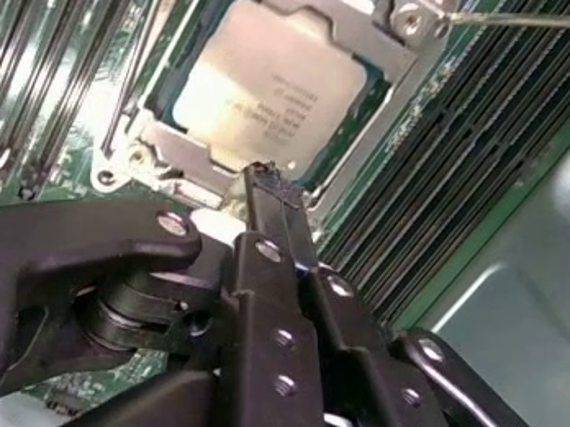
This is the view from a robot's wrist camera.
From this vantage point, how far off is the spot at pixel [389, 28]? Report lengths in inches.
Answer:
About 7.1 in.
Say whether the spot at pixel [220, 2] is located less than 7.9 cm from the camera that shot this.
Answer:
No.
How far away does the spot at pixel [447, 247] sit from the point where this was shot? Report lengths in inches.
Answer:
About 8.6 in.
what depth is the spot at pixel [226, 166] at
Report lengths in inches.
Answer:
About 7.4 in.
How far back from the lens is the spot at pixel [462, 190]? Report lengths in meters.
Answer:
About 0.208 m.
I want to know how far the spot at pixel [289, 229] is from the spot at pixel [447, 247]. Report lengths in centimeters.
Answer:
About 9.2 cm.
